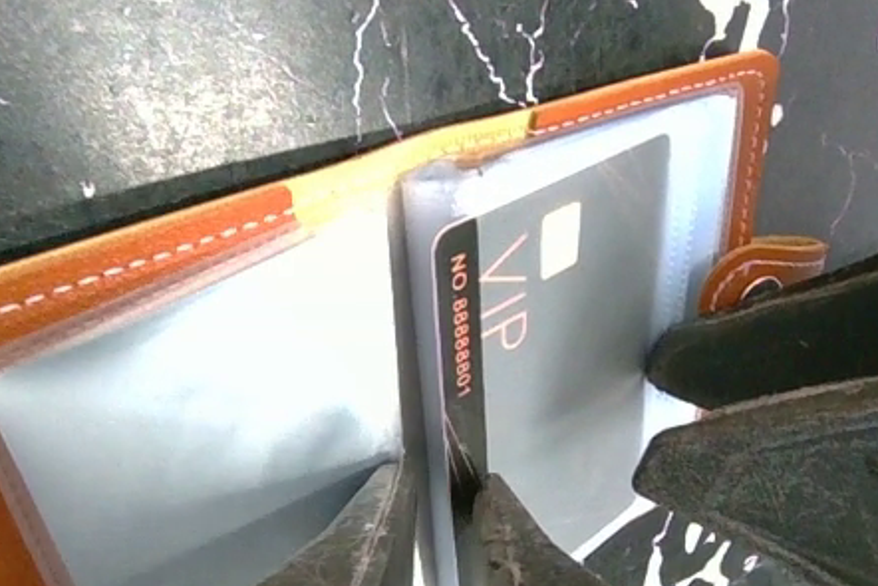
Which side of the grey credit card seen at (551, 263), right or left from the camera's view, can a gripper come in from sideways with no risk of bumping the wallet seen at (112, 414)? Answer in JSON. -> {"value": "right"}
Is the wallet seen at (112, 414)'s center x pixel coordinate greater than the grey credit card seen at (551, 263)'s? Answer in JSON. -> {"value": "no"}
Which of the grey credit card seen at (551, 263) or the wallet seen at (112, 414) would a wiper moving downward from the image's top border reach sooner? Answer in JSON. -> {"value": "the grey credit card"}
